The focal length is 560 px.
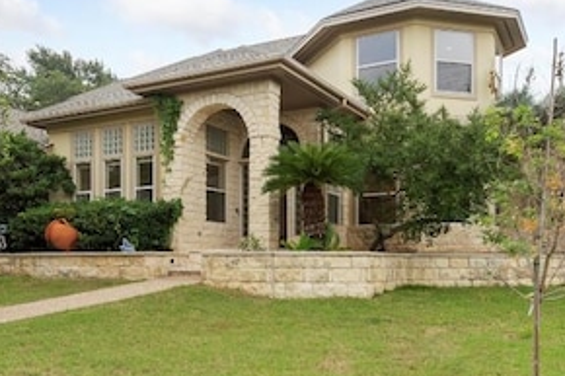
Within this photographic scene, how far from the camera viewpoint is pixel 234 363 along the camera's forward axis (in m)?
5.75

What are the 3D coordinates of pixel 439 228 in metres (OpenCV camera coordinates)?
(3.59, 1.01, 13.36)

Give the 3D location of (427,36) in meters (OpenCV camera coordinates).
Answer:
(3.96, -4.11, 16.74)

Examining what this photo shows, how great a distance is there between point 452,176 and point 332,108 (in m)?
4.08

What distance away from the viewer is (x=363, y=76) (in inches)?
673

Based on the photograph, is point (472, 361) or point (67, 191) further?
point (67, 191)

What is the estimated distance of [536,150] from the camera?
5.33 meters

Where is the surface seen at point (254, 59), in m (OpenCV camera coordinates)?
(-0.62, -2.55, 11.88)

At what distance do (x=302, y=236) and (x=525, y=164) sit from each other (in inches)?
283

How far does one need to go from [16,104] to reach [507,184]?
86.6ft

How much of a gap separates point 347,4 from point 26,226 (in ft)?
41.4

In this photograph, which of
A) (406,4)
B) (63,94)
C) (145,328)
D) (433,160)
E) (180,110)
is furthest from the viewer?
(63,94)

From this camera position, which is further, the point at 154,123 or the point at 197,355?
the point at 154,123

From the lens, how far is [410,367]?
5.97 meters

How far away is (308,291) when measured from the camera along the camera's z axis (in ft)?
34.0

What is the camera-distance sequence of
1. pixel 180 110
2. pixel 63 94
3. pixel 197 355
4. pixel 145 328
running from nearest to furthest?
1. pixel 197 355
2. pixel 145 328
3. pixel 180 110
4. pixel 63 94

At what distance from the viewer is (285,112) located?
15181 mm

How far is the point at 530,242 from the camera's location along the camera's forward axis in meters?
5.02

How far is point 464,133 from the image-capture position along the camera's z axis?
451 inches

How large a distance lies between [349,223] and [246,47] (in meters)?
7.28

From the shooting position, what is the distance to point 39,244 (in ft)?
44.3

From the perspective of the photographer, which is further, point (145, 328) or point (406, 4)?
point (406, 4)

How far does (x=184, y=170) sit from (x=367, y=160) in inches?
167
